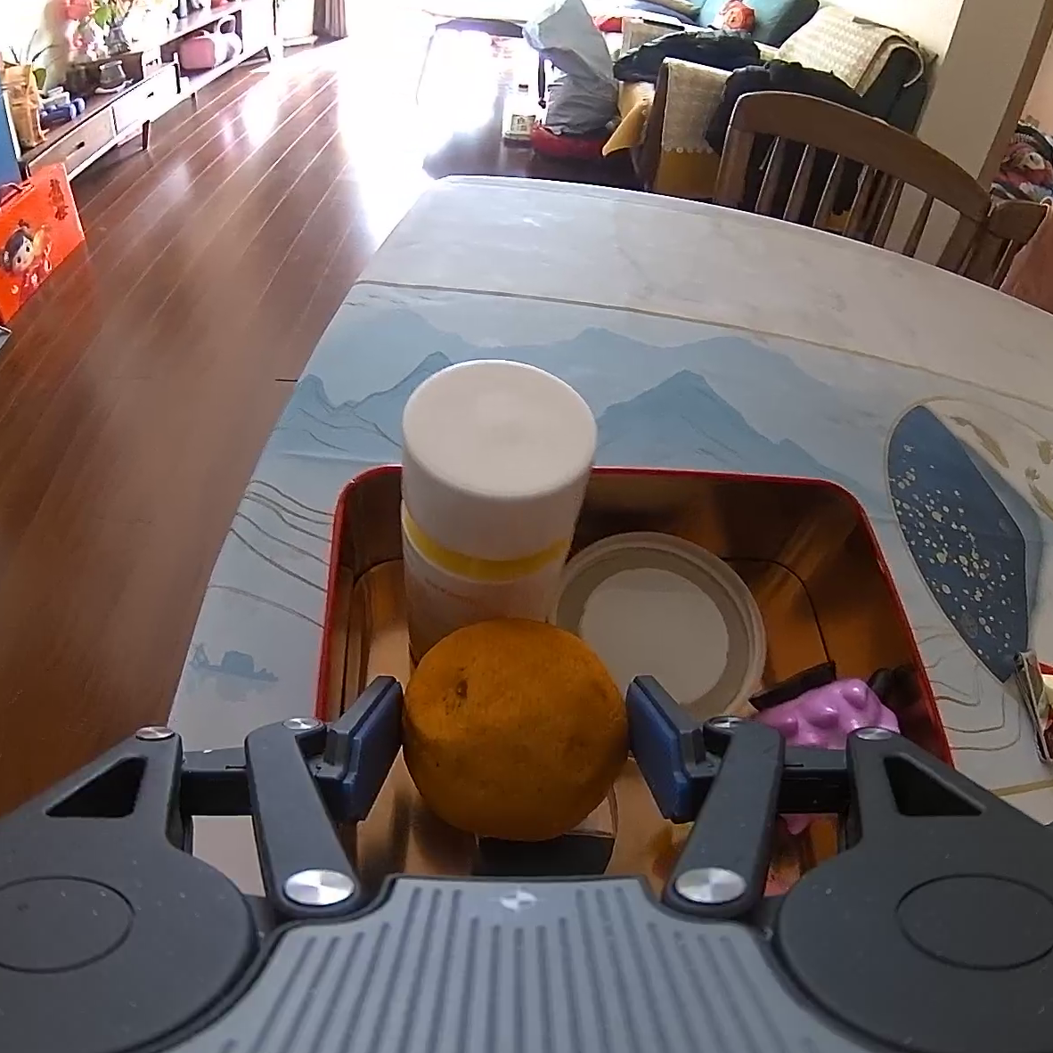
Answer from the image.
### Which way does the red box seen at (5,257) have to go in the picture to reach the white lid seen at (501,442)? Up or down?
Down

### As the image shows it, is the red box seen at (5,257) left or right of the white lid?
Left

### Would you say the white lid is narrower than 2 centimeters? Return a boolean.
False

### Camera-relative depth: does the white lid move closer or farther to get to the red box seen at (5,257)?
Farther

